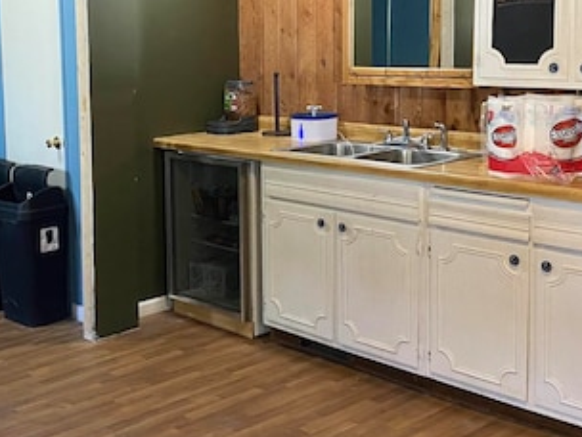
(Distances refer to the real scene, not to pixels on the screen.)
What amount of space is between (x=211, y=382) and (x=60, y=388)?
2.10ft

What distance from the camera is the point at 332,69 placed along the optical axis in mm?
4944

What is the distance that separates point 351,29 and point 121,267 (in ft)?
5.38

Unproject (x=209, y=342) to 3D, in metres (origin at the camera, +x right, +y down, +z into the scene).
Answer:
(-0.39, 0.59, 4.70)

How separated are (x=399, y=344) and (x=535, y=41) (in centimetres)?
132

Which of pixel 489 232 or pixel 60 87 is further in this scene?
pixel 60 87

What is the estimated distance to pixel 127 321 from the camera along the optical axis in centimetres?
487

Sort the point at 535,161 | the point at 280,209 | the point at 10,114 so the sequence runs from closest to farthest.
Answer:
the point at 535,161
the point at 280,209
the point at 10,114

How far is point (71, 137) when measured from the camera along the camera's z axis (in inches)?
190

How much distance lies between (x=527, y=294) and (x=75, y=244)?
2.39 meters

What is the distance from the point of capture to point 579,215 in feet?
11.1

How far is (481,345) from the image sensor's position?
12.3 feet

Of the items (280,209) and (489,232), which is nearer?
(489,232)

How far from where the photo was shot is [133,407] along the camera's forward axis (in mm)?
3907

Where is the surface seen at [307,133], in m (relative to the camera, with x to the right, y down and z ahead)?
(0.08, -0.42, 4.75)

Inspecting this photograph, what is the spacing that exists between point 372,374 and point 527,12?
1.65 m

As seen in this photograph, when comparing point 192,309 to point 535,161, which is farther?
point 192,309

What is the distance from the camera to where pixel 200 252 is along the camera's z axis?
4.97 metres

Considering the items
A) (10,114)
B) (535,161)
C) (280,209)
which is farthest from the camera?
(10,114)

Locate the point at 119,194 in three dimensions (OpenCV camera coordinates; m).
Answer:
(-0.85, -0.12, 4.74)

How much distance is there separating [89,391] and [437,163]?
5.68 ft

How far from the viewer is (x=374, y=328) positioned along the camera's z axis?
13.6ft

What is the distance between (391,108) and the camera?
4724 millimetres
